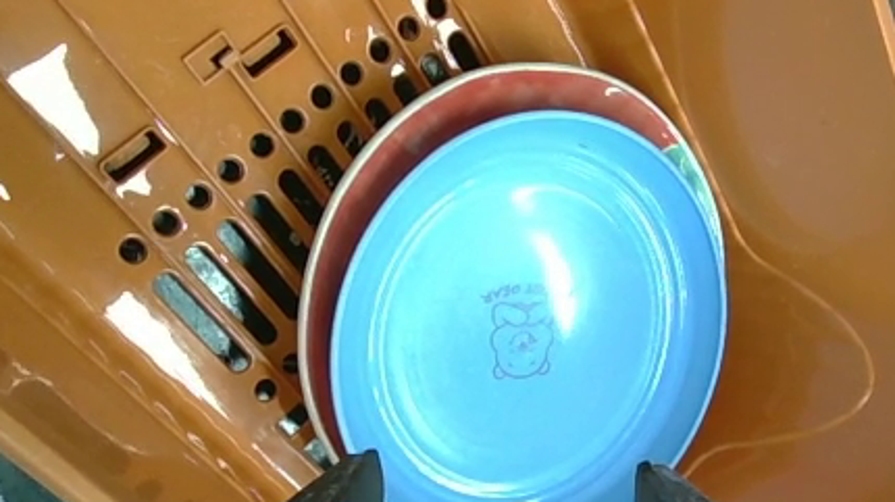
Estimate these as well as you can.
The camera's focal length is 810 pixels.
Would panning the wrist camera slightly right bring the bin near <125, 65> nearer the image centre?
No.

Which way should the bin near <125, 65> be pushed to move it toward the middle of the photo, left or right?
Right.

